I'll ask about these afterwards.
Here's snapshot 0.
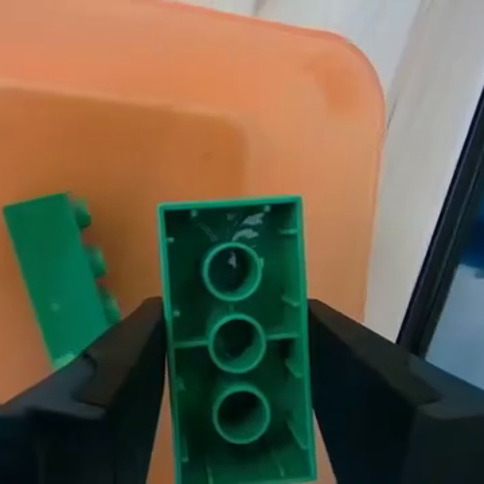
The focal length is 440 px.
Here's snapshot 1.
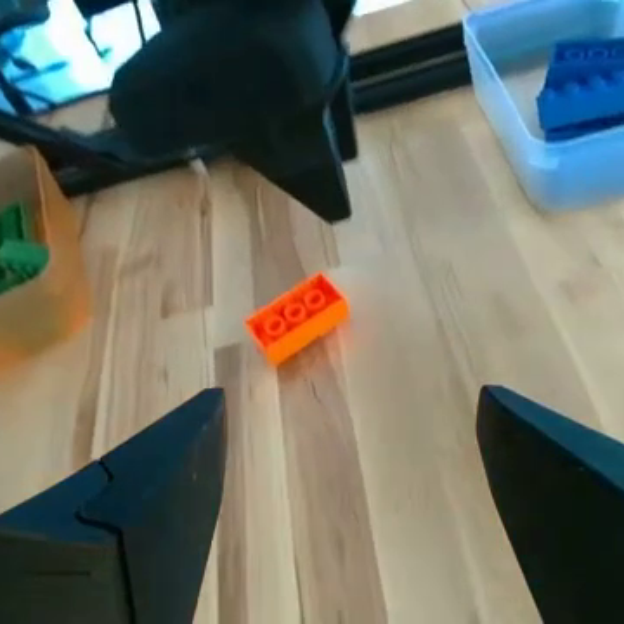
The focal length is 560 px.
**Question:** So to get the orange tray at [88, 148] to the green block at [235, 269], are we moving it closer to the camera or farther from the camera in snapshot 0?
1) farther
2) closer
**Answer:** 2

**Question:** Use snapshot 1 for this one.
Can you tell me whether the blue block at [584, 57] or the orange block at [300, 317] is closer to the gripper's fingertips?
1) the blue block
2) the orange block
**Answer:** 2

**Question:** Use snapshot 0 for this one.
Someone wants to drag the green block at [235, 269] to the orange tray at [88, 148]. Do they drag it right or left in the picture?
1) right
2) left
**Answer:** 2

